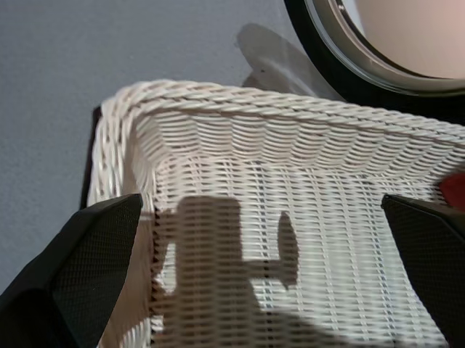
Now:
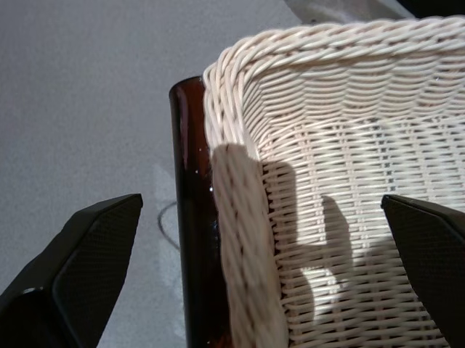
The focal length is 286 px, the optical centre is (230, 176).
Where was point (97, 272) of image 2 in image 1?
on the gripper
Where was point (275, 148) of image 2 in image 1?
[171, 173]
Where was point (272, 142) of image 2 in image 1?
[169, 167]
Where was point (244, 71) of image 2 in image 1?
[138, 107]
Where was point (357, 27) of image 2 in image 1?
[233, 90]
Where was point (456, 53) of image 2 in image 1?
[310, 122]
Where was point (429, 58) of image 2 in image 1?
[291, 122]
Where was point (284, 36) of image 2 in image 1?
[175, 86]
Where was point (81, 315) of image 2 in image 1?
on the gripper
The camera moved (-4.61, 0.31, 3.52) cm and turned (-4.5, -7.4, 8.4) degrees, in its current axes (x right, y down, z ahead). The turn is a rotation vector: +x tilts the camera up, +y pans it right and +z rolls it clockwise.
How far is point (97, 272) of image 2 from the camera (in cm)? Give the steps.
Same point in image 1: it moves with the camera, so can't triangulate
Depth ≈ 7.8 cm
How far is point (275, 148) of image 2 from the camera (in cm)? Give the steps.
Same point in image 1: (171, 173)
Lens distortion: small
With the camera's turn undone = (171, 173) rotated by (4.5, 7.4, -8.4) degrees = (207, 157)
Disparity in x = 207 - 275 = -68 px
Pixels from centre = 207 - 230 = -23 px
Depth = (focal length × move right - pixels from centre × move ahead) / disparity = (286 × (-4.61) - (-23) × 3.52) / (-68) = (-1318.46 - (-80.96)) / (-68) = -1237.5 / (-68) = 18.2 cm
